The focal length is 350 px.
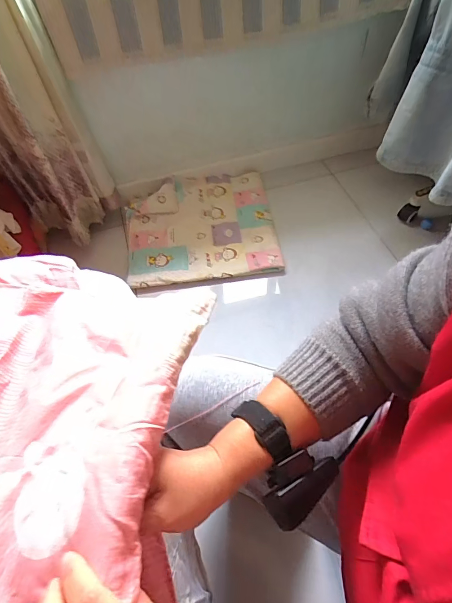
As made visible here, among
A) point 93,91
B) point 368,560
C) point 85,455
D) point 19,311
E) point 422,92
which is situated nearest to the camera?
point 85,455

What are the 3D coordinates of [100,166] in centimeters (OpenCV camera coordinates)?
(-38.9, -41.9, 109.0)

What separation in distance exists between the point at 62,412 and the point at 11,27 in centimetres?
90.2

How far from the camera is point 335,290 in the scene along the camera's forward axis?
1433 millimetres

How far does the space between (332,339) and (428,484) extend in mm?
147

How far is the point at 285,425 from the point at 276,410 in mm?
15

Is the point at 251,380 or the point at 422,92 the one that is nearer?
the point at 251,380

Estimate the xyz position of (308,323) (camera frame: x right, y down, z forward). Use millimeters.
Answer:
(354, 95, 1500)

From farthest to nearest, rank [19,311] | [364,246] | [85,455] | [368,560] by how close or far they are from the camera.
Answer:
[364,246]
[19,311]
[368,560]
[85,455]

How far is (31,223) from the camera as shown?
1086mm

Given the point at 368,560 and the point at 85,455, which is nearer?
the point at 85,455

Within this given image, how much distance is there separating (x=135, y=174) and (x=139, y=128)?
223mm

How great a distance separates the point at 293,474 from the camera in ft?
0.99

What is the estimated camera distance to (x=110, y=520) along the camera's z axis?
0.22 meters

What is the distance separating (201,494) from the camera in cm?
27.8

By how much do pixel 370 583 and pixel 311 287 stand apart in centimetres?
117.1

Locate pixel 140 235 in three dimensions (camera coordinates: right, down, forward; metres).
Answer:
(-0.289, -0.222, 1.187)

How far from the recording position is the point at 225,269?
1069 mm

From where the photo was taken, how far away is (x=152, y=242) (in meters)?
1.15

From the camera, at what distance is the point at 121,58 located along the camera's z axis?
3.290ft

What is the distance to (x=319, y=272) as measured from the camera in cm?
137.2

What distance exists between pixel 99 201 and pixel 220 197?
1.322 feet

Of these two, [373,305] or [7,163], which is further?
[7,163]
